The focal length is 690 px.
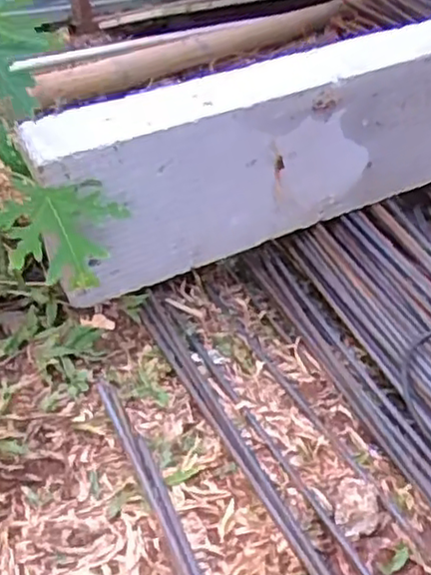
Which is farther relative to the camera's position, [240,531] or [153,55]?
[153,55]

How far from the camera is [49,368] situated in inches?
27.88

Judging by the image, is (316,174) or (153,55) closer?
(316,174)

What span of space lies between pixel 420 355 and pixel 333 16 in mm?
1332

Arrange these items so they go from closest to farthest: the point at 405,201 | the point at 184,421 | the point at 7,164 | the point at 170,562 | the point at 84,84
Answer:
the point at 170,562
the point at 184,421
the point at 7,164
the point at 405,201
the point at 84,84

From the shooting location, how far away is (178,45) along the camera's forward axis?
167.5cm

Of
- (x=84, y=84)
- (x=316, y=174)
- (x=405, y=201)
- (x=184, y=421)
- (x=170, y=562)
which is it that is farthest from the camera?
(x=84, y=84)

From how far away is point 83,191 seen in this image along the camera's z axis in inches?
28.16

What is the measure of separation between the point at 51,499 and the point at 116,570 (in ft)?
0.291

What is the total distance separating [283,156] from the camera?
829 mm

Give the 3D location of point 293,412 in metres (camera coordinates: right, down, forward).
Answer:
(0.082, 0.131, 0.719)

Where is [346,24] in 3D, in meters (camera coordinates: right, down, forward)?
(0.334, -0.669, 1.725)

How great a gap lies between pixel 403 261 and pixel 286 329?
0.631ft

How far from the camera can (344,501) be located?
23.33 inches

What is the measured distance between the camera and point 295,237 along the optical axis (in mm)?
918

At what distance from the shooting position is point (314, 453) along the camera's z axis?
2.194ft

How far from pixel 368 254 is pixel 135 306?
0.322m

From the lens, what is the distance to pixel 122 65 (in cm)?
157.6

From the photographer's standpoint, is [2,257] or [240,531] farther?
[2,257]

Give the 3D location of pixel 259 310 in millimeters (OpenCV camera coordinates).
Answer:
(57, 30, 884)

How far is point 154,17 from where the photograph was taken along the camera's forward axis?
6.025 ft

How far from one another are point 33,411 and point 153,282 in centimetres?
23.4

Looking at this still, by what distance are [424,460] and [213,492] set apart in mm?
228
